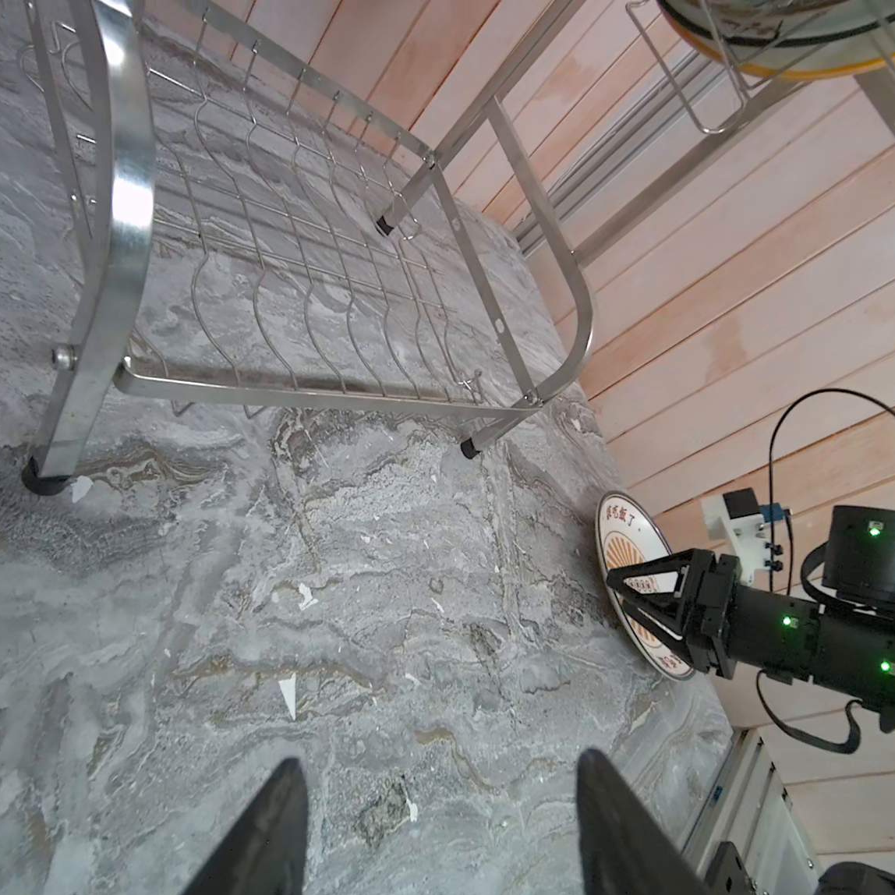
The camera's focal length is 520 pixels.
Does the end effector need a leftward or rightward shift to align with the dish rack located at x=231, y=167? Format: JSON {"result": "left"}
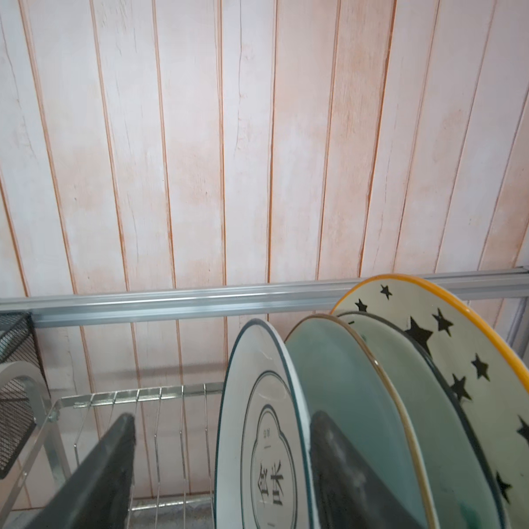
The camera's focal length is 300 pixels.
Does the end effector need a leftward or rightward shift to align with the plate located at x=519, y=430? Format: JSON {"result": "right"}
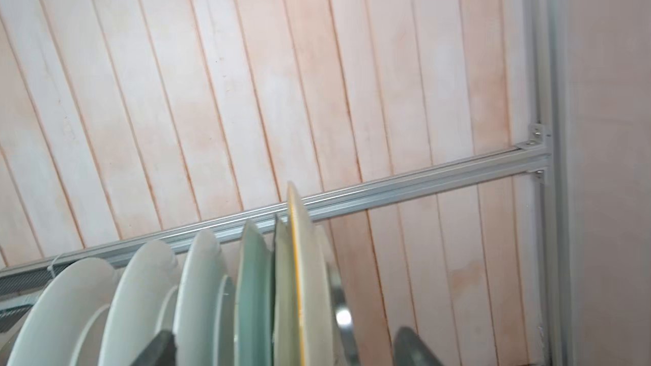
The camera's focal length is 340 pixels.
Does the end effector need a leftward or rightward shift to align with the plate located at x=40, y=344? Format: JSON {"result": "left"}
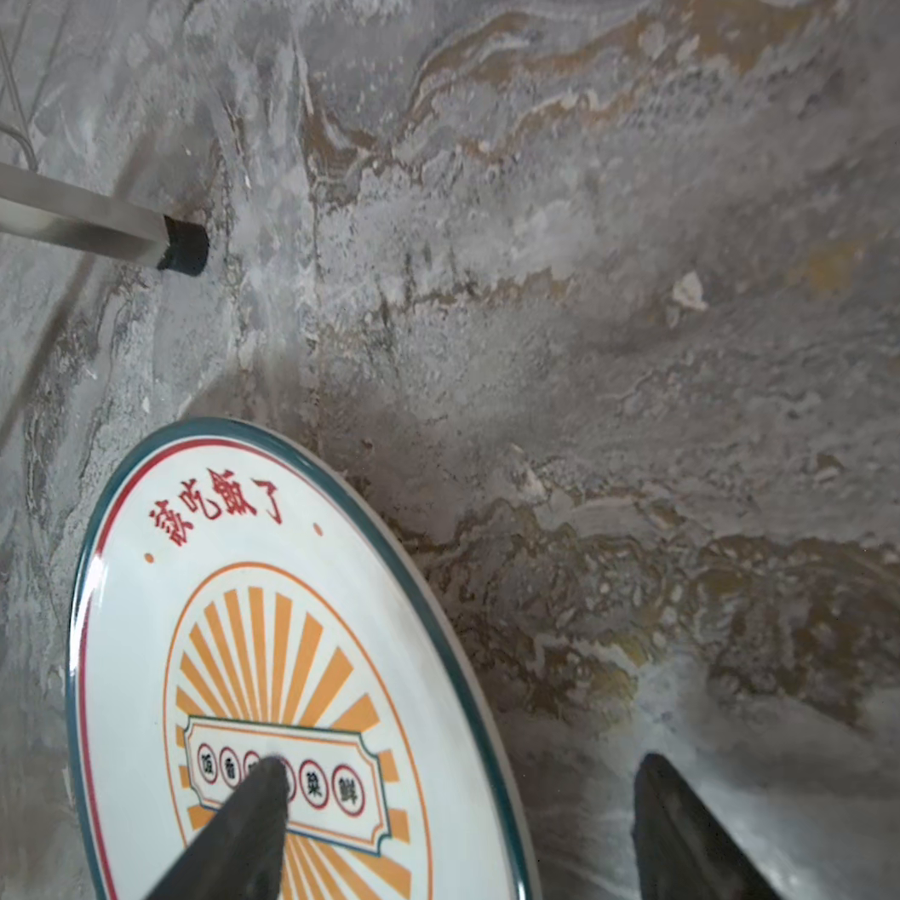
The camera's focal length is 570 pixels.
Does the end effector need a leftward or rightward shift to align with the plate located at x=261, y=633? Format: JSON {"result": "left"}
